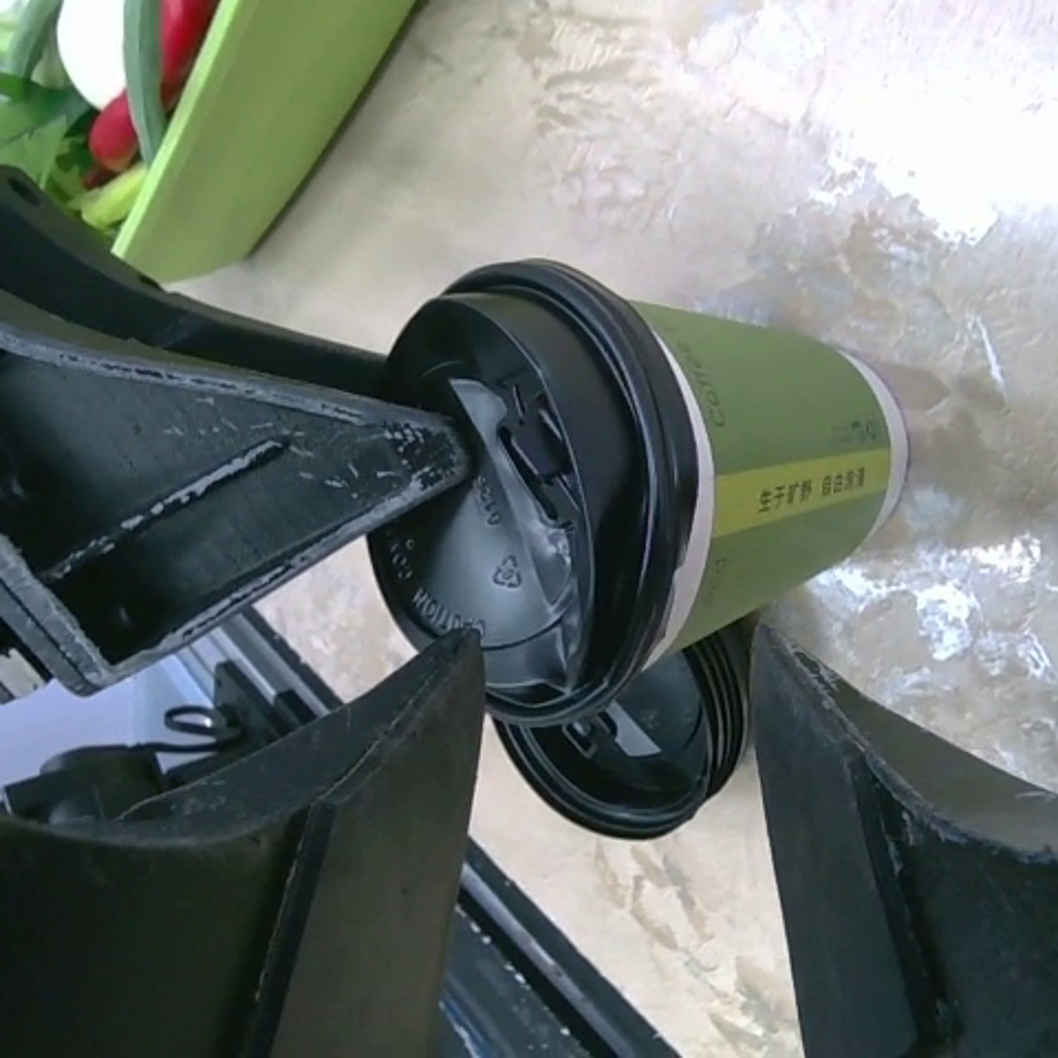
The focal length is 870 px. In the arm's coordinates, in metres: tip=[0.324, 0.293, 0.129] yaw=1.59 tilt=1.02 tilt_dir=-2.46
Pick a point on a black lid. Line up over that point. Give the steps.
Black lid: pixel (552, 556)
Where the gripper would land: (626, 643)
Gap right in the picture ≈ -0.014 m
Gap up in the picture ≈ 0.014 m
Picture right, in the arm's axes = (cos(yaw), sin(yaw)) = (cos(1.59), sin(1.59)) = (-0.019, 1.000)
Picture up, in the arm's axes = (-sin(yaw), cos(yaw)) = (-1.000, -0.019)
Move = gap right × picture right + gap up × picture up = -0.014 × (-0.019, 1.000) + 0.014 × (-1.000, -0.019) = (-0.014, -0.014) m
Goal = tip + move = (0.324, 0.293) + (-0.014, -0.014) = (0.310, 0.279) m
Distance to move = √((-0.014)² + (-0.014)²) = 0.01980 m
Already lined up (within 0.02 m)? 0.01980 < 0.02, so yes
